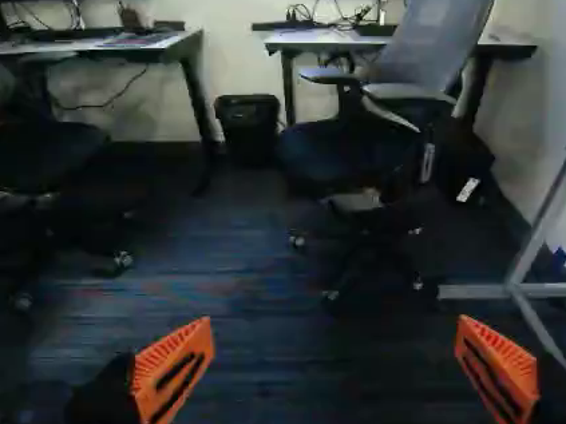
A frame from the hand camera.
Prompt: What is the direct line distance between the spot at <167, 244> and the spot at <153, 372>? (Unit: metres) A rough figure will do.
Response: 1.6 m

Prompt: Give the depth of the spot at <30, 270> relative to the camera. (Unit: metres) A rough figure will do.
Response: 1.5 m

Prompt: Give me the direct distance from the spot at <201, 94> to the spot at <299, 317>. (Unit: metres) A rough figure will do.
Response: 1.5 m

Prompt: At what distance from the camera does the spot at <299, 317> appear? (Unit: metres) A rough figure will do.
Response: 1.2 m

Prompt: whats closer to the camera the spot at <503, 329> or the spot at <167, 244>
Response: the spot at <503, 329>

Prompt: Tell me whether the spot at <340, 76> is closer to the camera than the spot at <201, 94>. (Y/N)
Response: Y

